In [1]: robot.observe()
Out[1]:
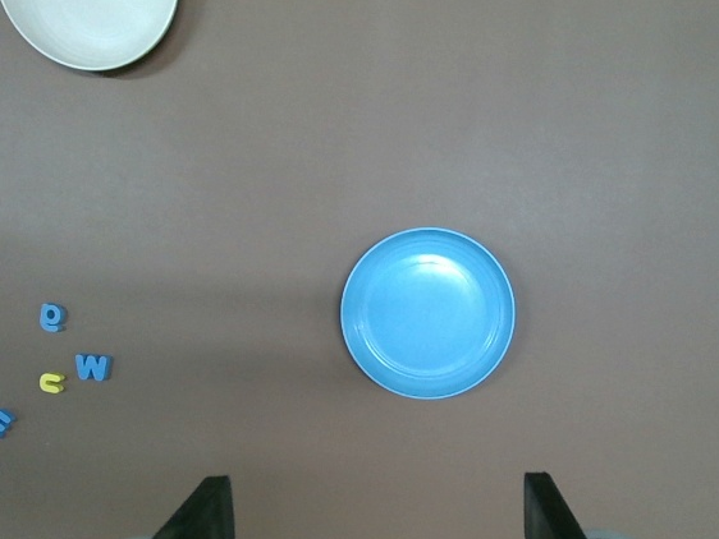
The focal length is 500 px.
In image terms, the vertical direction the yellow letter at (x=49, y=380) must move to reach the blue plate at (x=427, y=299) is up.
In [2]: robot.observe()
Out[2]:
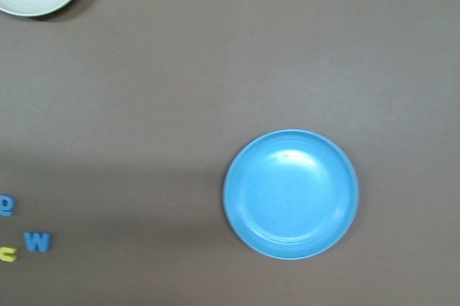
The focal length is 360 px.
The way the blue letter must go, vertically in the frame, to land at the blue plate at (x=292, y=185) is up.
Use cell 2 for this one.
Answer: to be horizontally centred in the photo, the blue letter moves right.
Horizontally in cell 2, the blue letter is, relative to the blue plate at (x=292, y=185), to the left.
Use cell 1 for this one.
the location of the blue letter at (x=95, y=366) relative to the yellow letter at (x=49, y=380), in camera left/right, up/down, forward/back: 6.0 centimeters to the right, 1.9 centimeters up and 0.4 centimeters back
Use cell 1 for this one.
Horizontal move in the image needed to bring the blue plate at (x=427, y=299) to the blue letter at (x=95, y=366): left.
